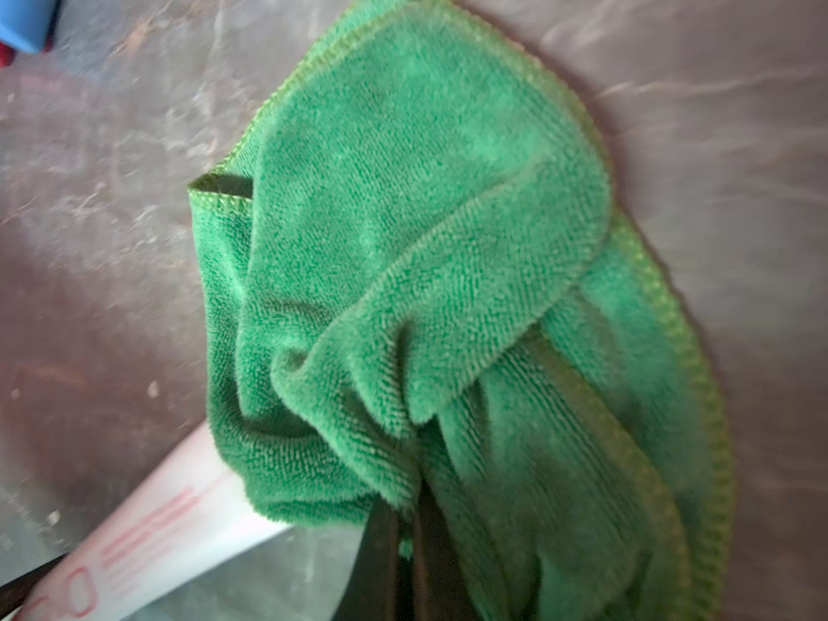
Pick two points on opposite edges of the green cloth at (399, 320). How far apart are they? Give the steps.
Physical span ≈ 14.3 cm
Endpoints: (207, 336), (676, 298)
Apparent span = √((676 − 207)² + (336 − 298)²) = 471 px
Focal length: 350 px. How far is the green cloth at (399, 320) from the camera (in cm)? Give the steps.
Distance = focal length × physical span ÷ apparent span = 350 × 14.3 ÷ 471 = 10.6 cm
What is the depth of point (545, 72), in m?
0.089
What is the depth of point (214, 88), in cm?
14.7
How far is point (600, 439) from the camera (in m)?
0.079
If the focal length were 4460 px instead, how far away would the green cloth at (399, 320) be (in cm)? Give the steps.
Distance = focal length × physical span ÷ apparent span = 4460 × 14.3 ÷ 471 = 135.4 cm
